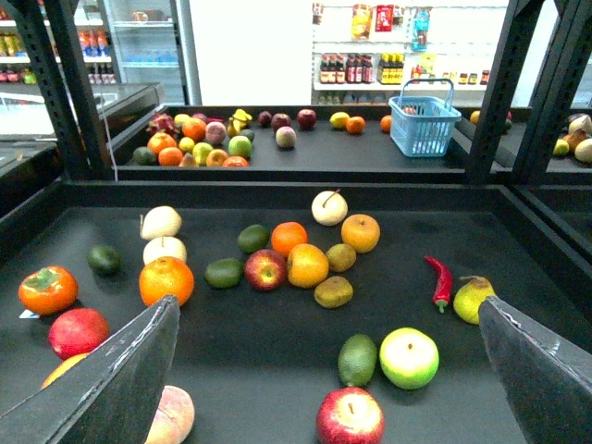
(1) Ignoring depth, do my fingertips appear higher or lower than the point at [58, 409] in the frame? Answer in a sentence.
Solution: The fingertips are higher in the frame.
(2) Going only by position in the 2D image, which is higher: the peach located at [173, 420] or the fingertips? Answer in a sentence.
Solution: In the 2D image, the fingertips appear higher than the peach located at [173, 420].
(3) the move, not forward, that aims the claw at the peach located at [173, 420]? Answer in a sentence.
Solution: In the wrist camera view, aligning the jaws with the peach located at [173, 420] takes a move of 6.1 in left and 13.8 in down.
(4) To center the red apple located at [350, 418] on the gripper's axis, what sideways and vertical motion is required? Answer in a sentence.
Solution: Lining up the fingers on the red apple located at [350, 418] means moving them 2.2 in right and 13.6 in down.
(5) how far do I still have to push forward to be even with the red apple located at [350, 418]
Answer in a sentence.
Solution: The forward distance from the fingertips along the tool axis to the red apple located at [350, 418] is 7.3 in.
